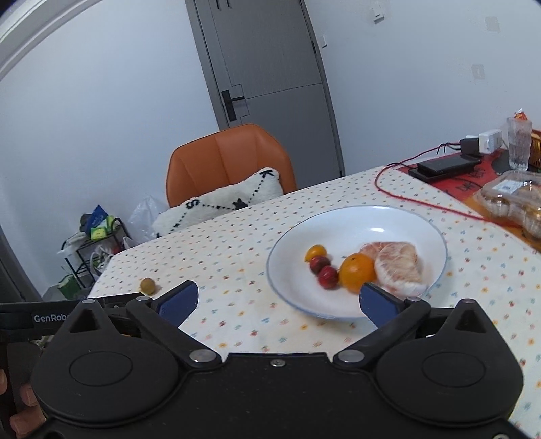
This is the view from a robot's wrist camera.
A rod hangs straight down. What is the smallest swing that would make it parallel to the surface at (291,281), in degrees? 46
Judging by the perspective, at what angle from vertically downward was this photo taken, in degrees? 65
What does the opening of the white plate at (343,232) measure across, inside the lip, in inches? 8
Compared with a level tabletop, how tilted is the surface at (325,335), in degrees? 0
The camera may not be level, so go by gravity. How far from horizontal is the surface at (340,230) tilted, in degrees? 40
